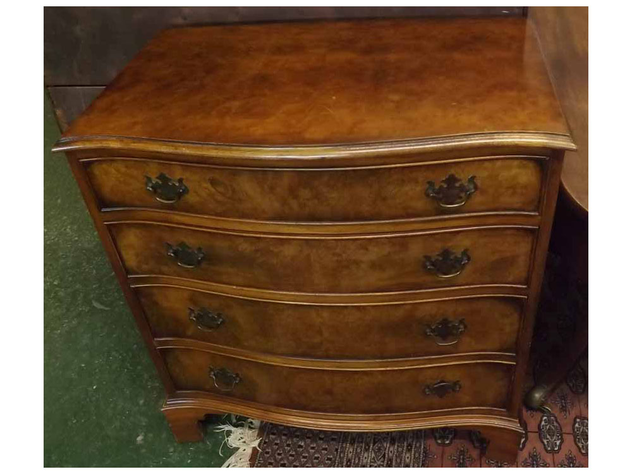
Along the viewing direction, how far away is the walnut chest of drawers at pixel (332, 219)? 1.36 m
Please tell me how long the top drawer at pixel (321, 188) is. 0.66 m
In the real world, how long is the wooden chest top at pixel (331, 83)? 0.75 m
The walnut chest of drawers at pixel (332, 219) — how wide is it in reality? 0.79 m
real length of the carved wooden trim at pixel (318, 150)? 0.72 m
